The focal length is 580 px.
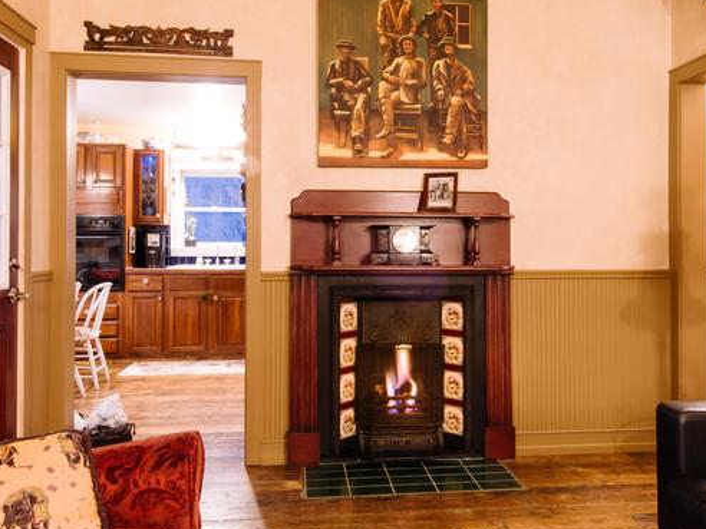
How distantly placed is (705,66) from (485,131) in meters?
1.25

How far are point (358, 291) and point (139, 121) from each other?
5009 mm

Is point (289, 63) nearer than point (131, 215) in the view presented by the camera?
Yes

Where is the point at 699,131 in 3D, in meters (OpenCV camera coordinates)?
(2.07, -0.80, 3.44)

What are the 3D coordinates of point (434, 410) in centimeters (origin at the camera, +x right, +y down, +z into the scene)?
(47, 84, 338)

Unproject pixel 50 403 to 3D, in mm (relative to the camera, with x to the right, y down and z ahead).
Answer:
(-1682, 773, 3284)

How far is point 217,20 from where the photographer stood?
3.25 m

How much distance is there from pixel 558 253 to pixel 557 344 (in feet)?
1.80

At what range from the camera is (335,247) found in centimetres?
324

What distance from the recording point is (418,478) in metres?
3.06

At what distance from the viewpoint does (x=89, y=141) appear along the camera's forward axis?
6869mm

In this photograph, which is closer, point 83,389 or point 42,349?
point 42,349

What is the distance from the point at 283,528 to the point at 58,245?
1.97m

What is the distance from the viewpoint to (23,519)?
1.36 meters

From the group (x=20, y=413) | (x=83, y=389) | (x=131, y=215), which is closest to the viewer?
(x=20, y=413)

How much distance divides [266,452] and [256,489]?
0.38 metres

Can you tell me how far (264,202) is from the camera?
3.31 m

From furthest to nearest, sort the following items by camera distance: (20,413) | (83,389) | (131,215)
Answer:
(131,215), (83,389), (20,413)

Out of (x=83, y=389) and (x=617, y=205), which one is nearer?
(x=617, y=205)

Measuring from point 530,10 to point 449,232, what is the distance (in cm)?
142

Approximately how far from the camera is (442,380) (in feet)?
11.2

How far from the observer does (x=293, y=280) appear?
3.26m

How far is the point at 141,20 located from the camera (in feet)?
10.5
